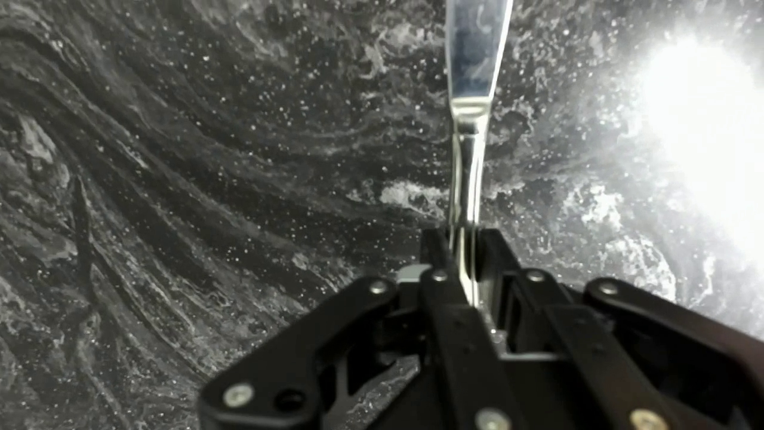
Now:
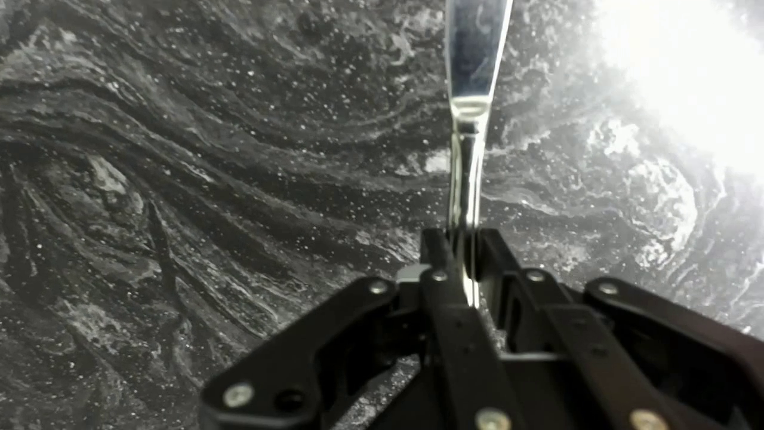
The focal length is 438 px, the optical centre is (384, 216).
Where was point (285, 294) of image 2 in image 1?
[207, 306]
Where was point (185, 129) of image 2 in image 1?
[127, 106]
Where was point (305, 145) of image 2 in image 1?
[253, 148]
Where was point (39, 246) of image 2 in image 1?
out of view
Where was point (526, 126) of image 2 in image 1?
[498, 172]
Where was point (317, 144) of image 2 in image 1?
[266, 149]
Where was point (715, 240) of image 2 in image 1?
hidden
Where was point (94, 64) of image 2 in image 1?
[40, 18]
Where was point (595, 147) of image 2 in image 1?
[572, 211]
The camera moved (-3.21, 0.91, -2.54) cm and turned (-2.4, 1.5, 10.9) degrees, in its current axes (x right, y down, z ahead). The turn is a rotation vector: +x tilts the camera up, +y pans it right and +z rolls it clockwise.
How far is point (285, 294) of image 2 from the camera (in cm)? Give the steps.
Same point in image 1: (207, 306)
Lens distortion: small
With the camera's turn undone = (207, 306) rotated by (2.4, -1.5, -10.9) degrees = (214, 321)
Shift in x = 214 − 285 = -71 px
Pixels from centre = 214 − 384 = -170 px
Depth = (focal length × move right − pixels from centre × move ahead) ÷ shift = (438 × (-3.21) − (-170) × (-2.54)) ÷ (-71) = (-1405.98 − 431.8) ÷ (-71) = -1837.78 ÷ (-71) = 25.9 cm
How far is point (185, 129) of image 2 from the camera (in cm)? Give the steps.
Same point in image 1: (127, 106)
Lens distortion: small
With the camera's turn undone = (127, 106) rotated by (2.4, -1.5, -10.9) degrees = (90, 138)
Shift in x = 90 − 185 = -95 px
Pixels from centre = 90 − 384 = -294 px
Depth = (focal length × move right − pixels from centre × move ahead) ÷ shift = (438 × (-3.21) − (-294) × (-2.54)) ÷ (-95) = (-1405.98 − 746.76) ÷ (-95) = -2152.74 ÷ (-95) = 22.7 cm
